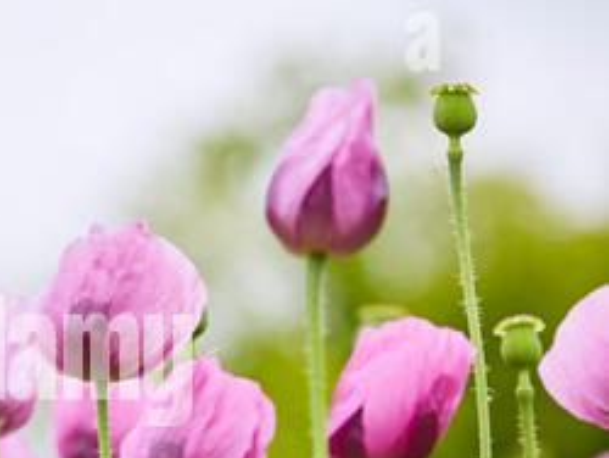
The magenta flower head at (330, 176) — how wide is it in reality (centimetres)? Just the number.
3.9
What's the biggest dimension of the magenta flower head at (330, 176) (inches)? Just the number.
2.4
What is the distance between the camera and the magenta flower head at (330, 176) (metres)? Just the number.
1.072
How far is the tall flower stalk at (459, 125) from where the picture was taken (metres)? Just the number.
1.021
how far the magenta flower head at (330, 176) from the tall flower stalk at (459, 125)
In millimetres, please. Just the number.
65
